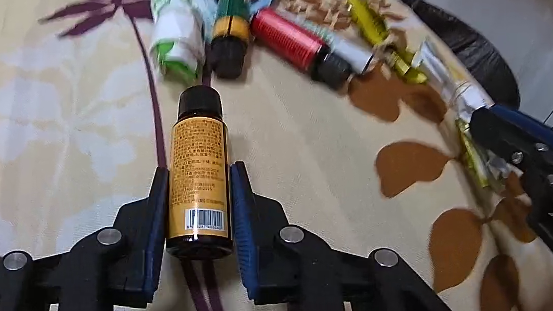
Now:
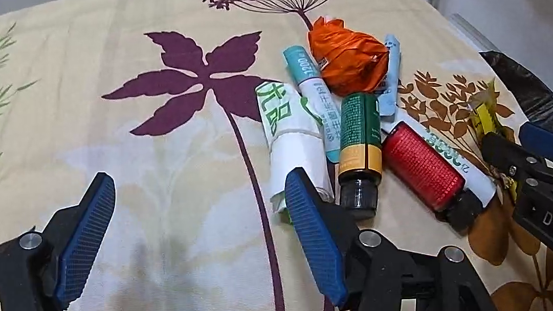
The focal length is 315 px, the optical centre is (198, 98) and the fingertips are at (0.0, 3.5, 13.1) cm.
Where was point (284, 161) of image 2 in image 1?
[160, 31]
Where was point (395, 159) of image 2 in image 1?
[262, 33]
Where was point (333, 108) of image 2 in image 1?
[215, 7]
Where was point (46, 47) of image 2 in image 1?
out of view
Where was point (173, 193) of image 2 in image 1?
[83, 69]
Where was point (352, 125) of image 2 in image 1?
[221, 8]
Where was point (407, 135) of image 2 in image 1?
[271, 15]
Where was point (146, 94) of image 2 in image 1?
[71, 15]
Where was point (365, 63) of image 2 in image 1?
out of view
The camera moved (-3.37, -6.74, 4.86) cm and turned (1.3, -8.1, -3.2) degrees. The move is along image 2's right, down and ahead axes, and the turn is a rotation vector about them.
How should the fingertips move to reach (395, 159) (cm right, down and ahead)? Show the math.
In image 1: (262, 33)
Lens distortion: too large to triangulate
Depth ≈ 14.2 cm
Right of the camera ≈ 10.5 cm
Down from the camera ≈ 3.2 cm
From the fingertips = (right, down, depth) − fingertips = (10.5, 3.2, 14.2) − (0.0, 3.5, 13.1) = (10.5, -0.3, 1.1) cm
Is that point where the fingertips would close? no
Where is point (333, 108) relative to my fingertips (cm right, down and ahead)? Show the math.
In image 1: (215, 7)
Lens distortion: small
Without the rotation = (215, 7) rotated by (-1.3, 8.1, 3.2) degrees = (265, 15)
Disparity in y = 15 − 108 = -93 px
Pixels from centre = 15 − 98 = -83 px
Depth = (focal length × move down − pixels from centre × move ahead) / disparity = (315 × (-6.74) − (-83) × 4.86) / (-93) = (-2123.1 − (-403.38)) / (-93) = -1719.72 / (-93) = 18.5 cm
Right of the camera ≈ 8.4 cm
Down from the camera ≈ 0.6 cm
From the fingertips = (right, down, depth) − fingertips = (8.4, 0.6, 18.5) − (0.0, 3.5, 13.1) = (8.4, -2.9, 5.4) cm
Is that point where the fingertips would close? no
